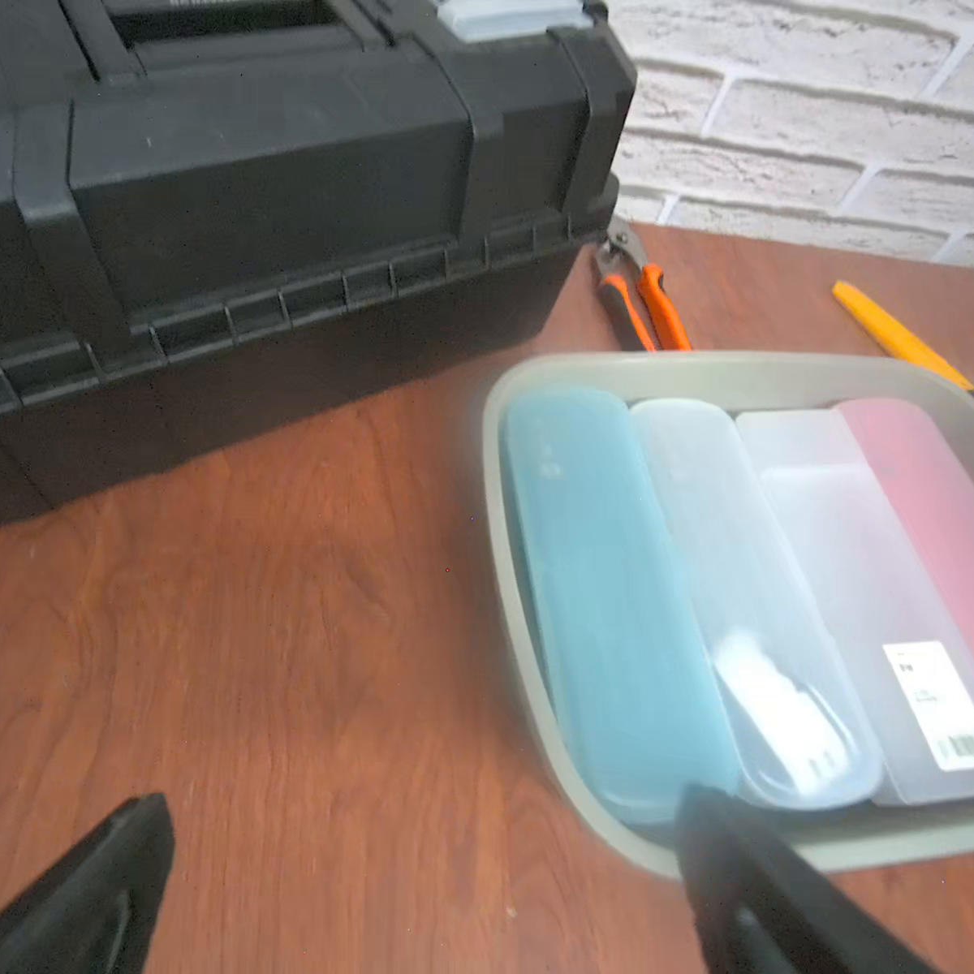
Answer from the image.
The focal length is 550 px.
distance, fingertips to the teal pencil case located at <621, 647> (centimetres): 20.0
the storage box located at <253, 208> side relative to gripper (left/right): left
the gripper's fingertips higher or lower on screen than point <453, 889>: higher
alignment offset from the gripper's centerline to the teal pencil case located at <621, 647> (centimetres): right by 9.6, then down by 9.5
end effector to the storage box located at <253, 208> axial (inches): 7.6
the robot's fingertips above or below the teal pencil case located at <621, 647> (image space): below
